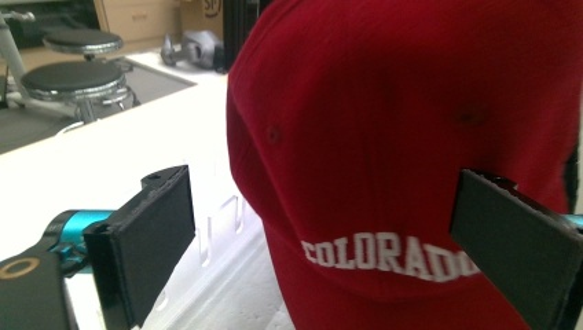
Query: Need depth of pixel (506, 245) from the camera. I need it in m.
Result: 0.07
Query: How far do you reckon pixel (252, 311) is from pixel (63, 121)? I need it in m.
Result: 1.86
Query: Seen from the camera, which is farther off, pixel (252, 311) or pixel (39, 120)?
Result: pixel (39, 120)
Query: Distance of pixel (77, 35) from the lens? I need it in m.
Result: 1.47
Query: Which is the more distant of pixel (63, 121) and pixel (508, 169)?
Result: pixel (63, 121)
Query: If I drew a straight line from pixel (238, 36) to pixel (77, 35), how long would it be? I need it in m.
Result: 0.82
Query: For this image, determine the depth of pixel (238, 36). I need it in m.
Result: 1.40
